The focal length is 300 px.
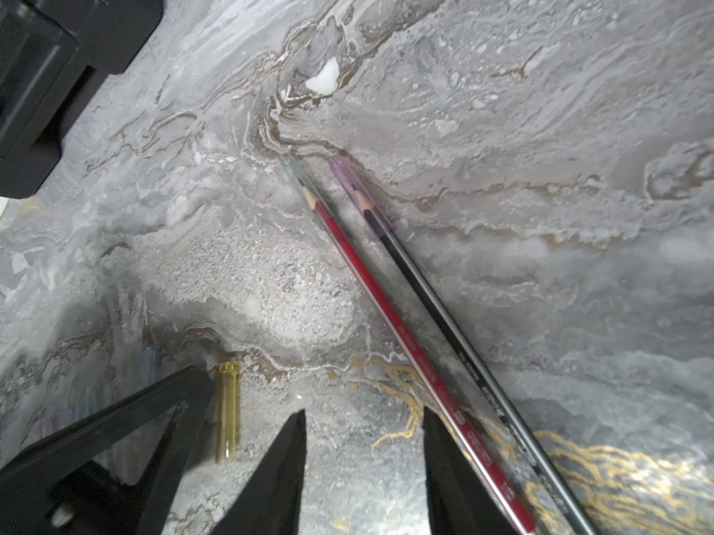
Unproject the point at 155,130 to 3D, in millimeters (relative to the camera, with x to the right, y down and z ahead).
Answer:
(-153, -97, 232)

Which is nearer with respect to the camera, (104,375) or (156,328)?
(156,328)

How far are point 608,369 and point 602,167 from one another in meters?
0.07

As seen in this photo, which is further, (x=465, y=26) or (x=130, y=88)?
(x=130, y=88)

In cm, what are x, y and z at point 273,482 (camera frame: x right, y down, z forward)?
(-1.8, 4.4, 6.8)

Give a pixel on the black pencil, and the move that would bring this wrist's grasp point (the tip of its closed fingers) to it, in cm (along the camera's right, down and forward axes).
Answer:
[438,296], offset (3.2, -3.7, 3.5)

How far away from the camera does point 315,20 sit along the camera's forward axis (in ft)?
0.57

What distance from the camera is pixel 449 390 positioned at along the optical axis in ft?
0.41

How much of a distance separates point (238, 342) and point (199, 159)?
11.9 cm

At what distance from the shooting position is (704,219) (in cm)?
9.5

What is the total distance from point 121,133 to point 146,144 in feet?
0.13

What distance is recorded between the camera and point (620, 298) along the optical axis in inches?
4.07

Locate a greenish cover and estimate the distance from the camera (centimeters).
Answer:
[296, 173], 16.5 centimeters

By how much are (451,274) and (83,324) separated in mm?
292

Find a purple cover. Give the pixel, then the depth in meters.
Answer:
(346, 173), 0.148 meters

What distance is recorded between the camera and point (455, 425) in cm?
12.2

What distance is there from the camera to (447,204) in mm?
132

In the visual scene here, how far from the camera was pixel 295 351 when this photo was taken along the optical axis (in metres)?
0.16

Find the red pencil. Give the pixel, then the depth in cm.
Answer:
[398,324], 13.5 cm

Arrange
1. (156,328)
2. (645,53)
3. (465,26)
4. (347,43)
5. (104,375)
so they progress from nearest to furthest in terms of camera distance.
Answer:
(645,53)
(465,26)
(347,43)
(156,328)
(104,375)

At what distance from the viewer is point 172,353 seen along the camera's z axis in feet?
0.67
